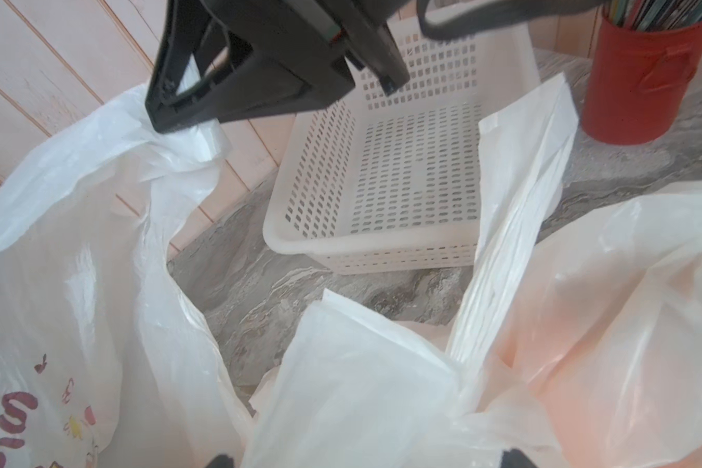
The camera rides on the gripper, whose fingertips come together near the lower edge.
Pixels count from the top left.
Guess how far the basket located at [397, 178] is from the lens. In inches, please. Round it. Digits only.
18
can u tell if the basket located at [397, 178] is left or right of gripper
right
